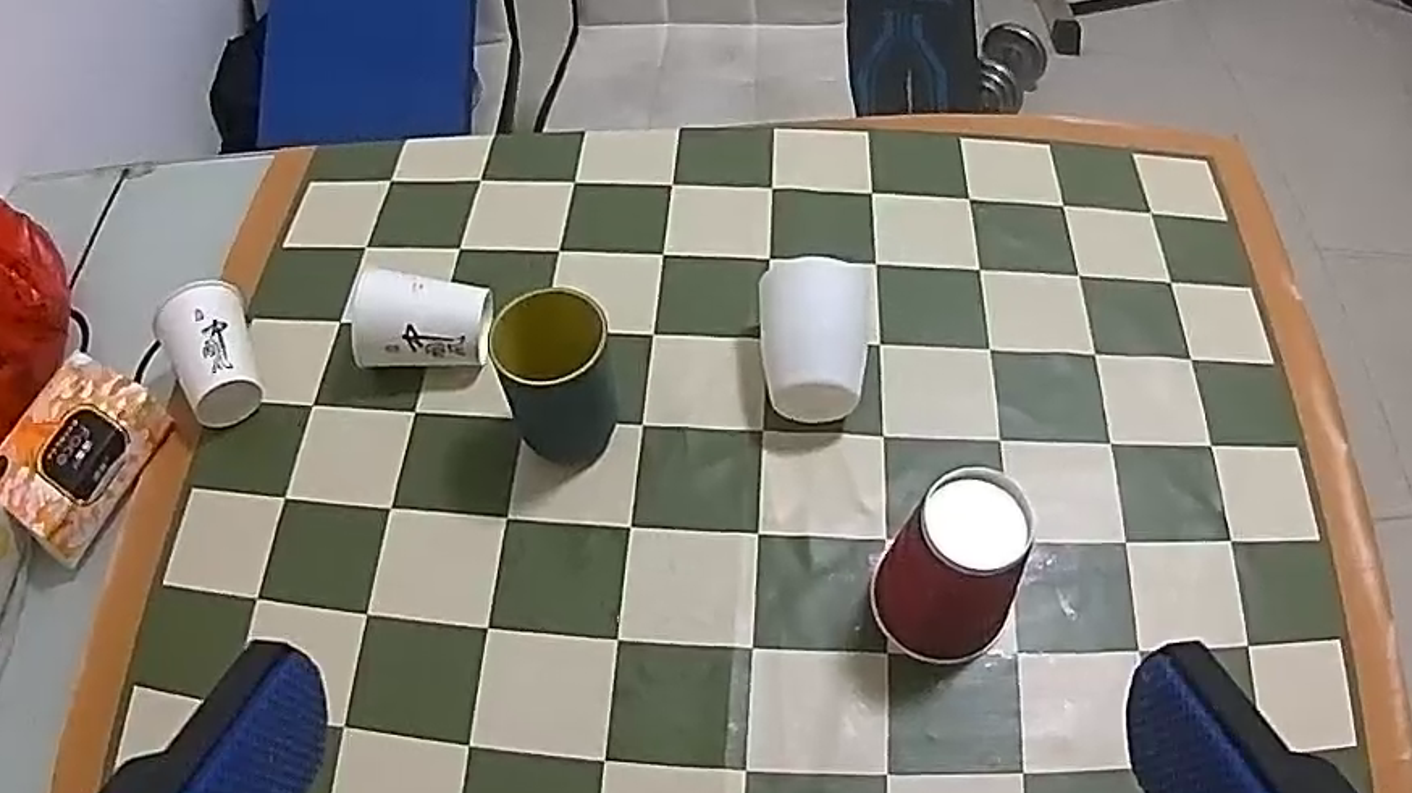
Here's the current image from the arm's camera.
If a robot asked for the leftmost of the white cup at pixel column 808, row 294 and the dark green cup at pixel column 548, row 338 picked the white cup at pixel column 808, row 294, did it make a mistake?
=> Yes.
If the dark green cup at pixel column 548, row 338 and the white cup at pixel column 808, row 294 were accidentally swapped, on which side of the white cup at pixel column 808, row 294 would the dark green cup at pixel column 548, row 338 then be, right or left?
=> Right.
